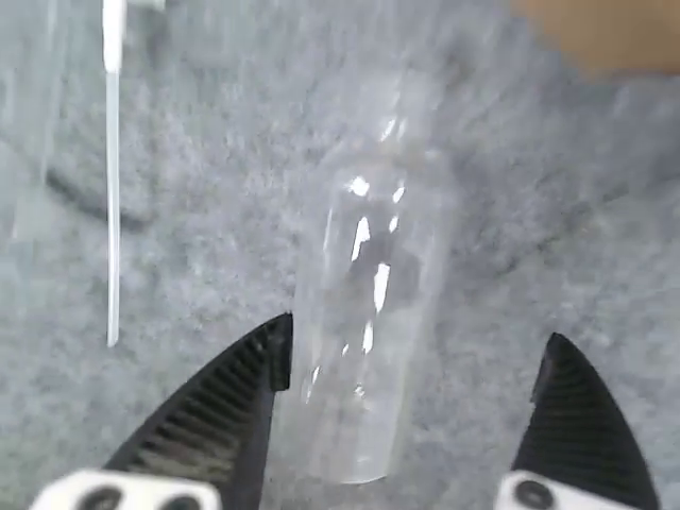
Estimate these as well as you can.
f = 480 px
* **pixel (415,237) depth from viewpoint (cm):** 15.6
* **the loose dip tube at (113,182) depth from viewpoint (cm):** 15.1
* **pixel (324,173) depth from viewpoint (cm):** 15.0
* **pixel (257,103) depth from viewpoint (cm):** 14.3
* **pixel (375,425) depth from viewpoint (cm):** 18.1
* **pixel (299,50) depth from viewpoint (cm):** 13.8
